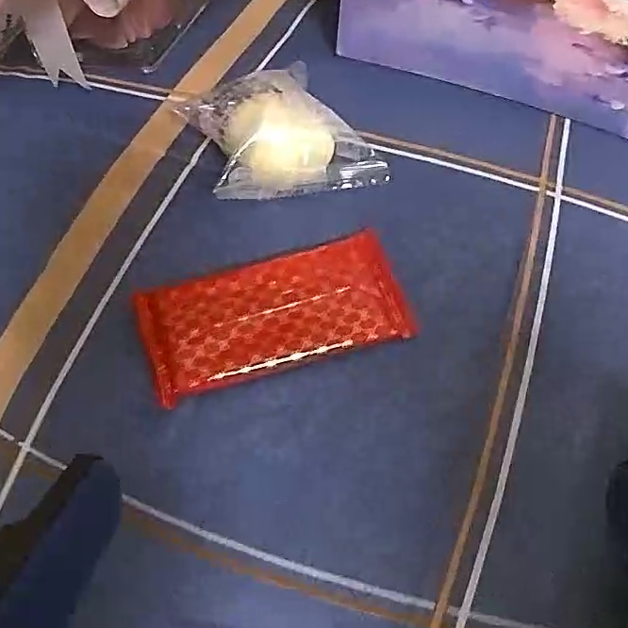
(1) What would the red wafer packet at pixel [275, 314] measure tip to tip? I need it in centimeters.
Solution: Around 11.7 centimeters long.
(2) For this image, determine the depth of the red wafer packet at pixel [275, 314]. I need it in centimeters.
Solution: It's 25.7 centimeters away.
